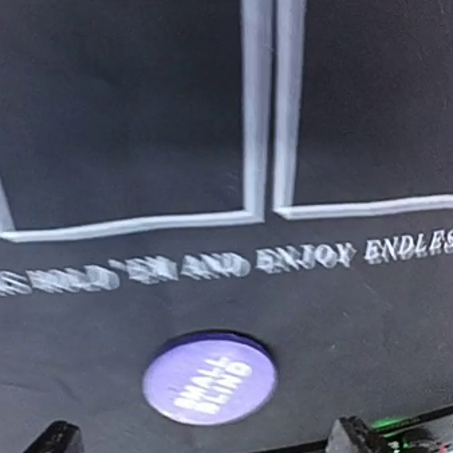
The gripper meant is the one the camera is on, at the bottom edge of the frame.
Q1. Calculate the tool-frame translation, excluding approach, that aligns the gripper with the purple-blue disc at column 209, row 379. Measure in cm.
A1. 0.2 centimetres right, 3.4 centimetres down

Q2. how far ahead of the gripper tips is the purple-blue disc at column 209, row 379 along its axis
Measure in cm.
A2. approx. 5.5 centimetres

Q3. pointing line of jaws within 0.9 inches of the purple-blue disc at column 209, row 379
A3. no

